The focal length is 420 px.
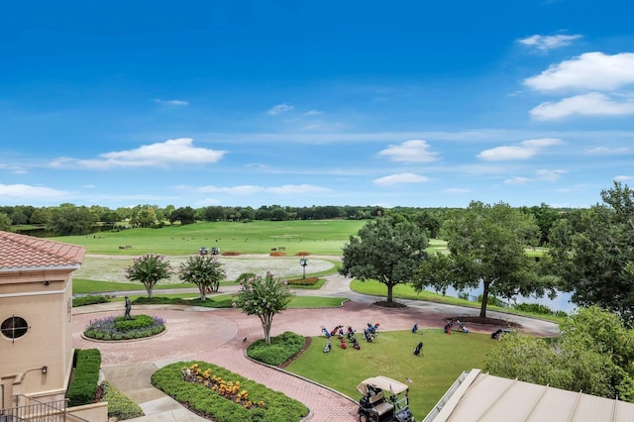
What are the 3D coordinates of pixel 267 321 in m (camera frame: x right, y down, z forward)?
(-3.36, 7.56, 28.67)

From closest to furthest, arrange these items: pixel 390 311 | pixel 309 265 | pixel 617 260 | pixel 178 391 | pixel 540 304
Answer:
pixel 178 391 < pixel 617 260 < pixel 390 311 < pixel 540 304 < pixel 309 265

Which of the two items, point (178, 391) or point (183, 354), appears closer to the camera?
point (178, 391)

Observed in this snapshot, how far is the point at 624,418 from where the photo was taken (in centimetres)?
1114

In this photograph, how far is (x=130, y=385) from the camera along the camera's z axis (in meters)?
21.8

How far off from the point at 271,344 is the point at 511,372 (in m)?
16.0

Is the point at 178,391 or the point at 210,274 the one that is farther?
the point at 210,274

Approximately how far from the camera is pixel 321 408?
1955 centimetres

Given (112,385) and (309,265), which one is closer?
(112,385)

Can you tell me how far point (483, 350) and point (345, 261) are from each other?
1781cm

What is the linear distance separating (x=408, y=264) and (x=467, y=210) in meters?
7.68

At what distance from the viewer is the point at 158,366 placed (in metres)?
24.8

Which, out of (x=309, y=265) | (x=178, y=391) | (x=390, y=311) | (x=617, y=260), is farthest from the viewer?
(x=309, y=265)

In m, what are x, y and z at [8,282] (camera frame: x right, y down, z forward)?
(-12.26, 2.85, 16.64)

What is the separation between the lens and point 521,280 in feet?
113

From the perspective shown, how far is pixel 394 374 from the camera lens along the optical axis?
2386cm

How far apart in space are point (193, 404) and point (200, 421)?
4.77 feet

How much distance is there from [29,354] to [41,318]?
1.48 metres

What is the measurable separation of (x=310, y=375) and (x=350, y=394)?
3.17m

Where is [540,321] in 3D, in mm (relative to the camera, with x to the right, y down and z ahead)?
(20320, 10047, 38094)

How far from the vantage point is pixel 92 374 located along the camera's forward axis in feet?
64.4

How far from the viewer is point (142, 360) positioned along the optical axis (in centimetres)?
2594

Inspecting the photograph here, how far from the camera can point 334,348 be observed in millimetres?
28312
